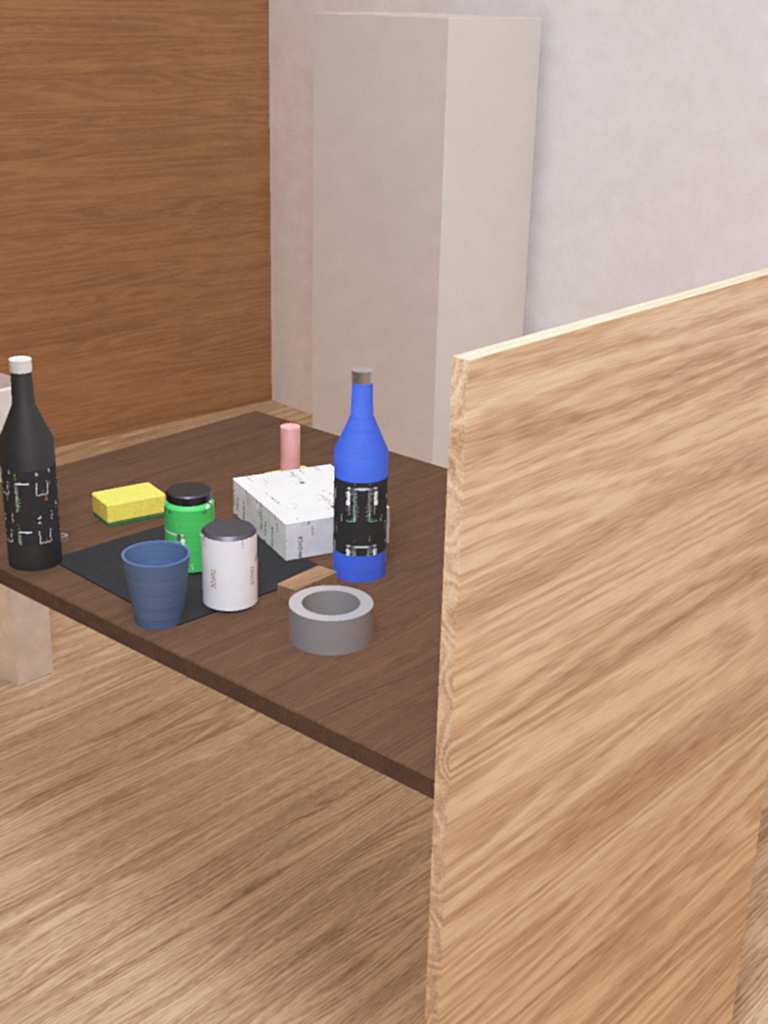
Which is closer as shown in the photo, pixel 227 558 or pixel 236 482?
pixel 227 558

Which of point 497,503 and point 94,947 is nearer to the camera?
point 497,503

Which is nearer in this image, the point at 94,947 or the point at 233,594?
the point at 233,594

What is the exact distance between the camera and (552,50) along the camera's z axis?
4.317 meters

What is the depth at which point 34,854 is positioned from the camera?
2778 mm

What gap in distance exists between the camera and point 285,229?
552.4cm

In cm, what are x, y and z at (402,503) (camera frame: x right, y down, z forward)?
(3.0, -1.4, 222.4)

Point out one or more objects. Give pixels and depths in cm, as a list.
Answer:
- box (291, 509): 201.8 cm
- bottle (360, 489): 187.4 cm

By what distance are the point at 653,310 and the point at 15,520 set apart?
0.943m

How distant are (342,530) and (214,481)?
46.5 centimetres

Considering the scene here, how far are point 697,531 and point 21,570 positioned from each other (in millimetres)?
940

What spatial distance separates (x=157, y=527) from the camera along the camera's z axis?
2.096 m

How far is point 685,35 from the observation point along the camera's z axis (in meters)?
3.948

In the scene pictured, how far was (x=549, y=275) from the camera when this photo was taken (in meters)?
4.539

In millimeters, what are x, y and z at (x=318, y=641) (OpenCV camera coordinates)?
(-83, 163, 1708)

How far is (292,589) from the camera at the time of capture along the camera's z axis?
1.849 m

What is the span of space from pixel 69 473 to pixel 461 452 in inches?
47.19

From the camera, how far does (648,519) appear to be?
63.29 inches
